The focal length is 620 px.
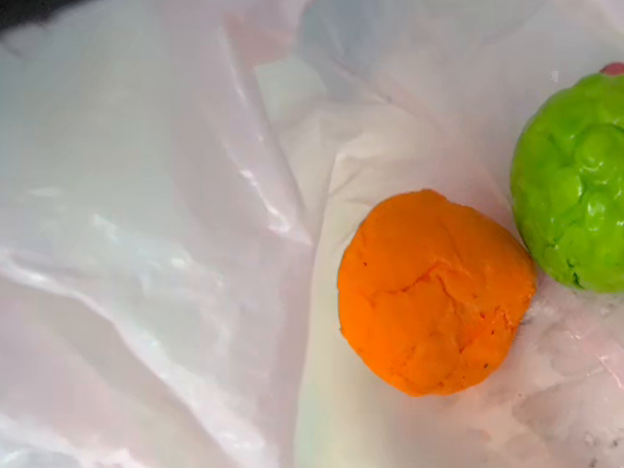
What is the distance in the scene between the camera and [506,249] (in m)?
0.217

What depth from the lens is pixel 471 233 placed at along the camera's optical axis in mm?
214

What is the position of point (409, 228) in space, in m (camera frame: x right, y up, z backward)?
(0.034, 0.002, -0.212)

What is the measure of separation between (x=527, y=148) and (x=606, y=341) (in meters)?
0.074

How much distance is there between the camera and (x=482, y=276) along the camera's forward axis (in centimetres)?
20.9

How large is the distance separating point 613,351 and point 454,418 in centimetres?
6.8

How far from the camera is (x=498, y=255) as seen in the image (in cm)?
21.4

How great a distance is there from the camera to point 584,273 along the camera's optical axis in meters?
0.193

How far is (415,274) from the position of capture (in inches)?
8.14

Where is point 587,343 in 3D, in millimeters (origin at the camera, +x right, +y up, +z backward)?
(102, -38, -215)

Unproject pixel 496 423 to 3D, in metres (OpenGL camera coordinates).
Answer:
(0.070, -0.068, -0.226)

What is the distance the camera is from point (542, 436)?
0.701 feet

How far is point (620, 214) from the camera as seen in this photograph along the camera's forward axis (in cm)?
18.0

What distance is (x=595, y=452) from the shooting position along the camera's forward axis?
0.659ft
